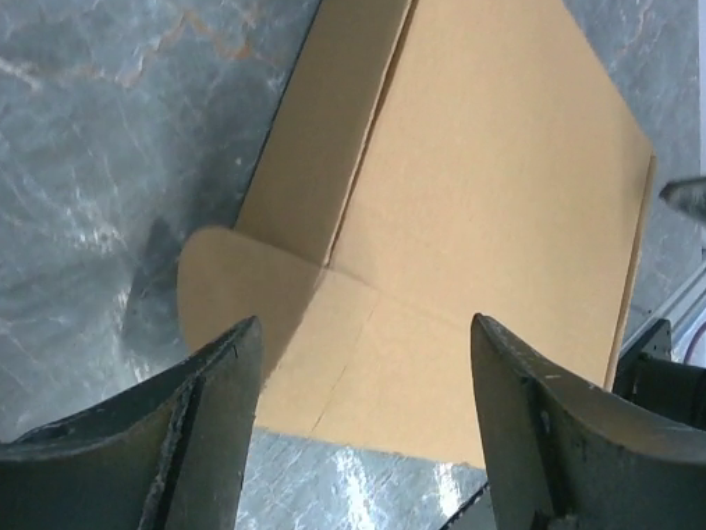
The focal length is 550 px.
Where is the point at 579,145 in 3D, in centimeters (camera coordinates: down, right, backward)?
(-6.8, 12.8, -30.2)

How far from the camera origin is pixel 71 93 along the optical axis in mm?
185

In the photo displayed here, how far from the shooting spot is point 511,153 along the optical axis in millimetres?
256

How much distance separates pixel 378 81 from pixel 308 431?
131mm

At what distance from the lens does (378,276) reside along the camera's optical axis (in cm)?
20.5

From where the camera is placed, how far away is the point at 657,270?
0.58 meters

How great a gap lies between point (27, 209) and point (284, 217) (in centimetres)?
8.5

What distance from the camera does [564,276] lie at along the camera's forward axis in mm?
304

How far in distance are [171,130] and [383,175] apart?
83 millimetres

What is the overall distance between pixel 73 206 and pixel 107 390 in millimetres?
67

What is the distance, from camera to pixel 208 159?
220 millimetres

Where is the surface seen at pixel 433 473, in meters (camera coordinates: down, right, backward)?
(0.130, 0.050, -0.339)

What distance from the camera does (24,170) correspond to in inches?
7.02

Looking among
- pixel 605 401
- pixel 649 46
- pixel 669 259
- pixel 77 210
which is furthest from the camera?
pixel 669 259

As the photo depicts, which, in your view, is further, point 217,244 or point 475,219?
point 475,219

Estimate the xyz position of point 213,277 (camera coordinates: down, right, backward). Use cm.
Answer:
(0.5, -5.0, -20.0)

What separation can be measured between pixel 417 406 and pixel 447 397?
19 mm

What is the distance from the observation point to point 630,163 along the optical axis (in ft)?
1.16

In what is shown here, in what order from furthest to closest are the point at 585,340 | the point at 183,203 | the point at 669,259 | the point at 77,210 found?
the point at 669,259 > the point at 585,340 > the point at 183,203 > the point at 77,210

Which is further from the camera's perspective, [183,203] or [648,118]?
[648,118]

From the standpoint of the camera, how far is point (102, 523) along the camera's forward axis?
0.207ft

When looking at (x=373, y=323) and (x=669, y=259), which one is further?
(x=669, y=259)

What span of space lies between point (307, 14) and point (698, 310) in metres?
0.67
